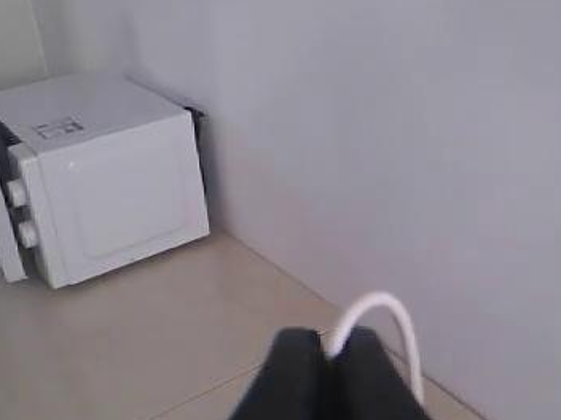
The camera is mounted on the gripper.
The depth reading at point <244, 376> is 114.9 cm.
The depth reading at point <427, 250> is 99.1 cm.
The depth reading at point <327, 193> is 116.5 cm.
